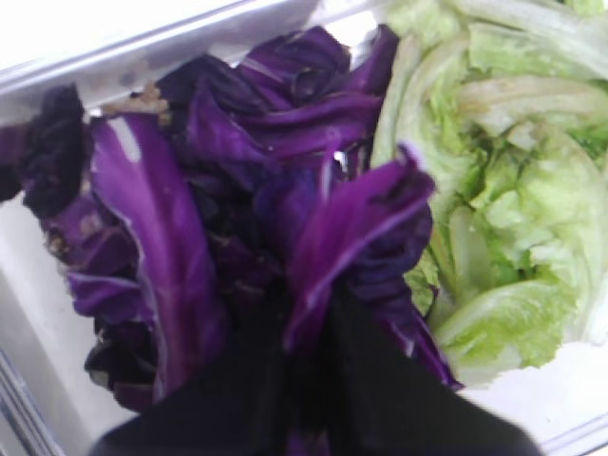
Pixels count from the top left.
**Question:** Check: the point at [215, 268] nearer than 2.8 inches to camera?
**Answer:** no

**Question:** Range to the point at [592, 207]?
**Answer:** 5.2 inches

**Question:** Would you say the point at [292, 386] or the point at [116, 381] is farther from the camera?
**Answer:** the point at [116, 381]

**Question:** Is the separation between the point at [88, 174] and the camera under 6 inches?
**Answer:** yes

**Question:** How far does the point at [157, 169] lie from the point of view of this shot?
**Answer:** 4.5 inches

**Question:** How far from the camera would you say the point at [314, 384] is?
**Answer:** 4.0 inches

